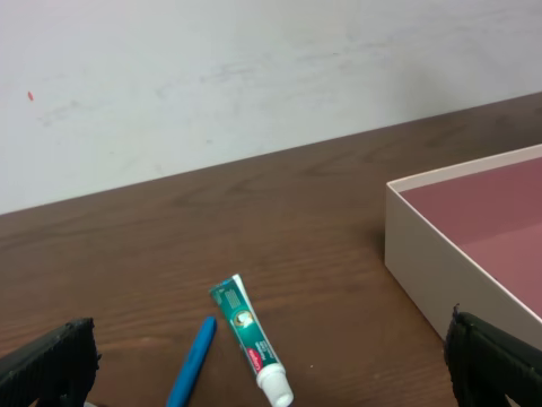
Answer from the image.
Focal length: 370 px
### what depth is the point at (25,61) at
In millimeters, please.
About 489 mm

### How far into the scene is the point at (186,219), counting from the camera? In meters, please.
About 0.49 m

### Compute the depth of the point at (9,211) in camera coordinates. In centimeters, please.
About 58 cm

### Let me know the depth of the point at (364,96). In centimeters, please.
About 62 cm

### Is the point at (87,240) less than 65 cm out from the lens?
Yes

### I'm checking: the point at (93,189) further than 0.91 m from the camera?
No

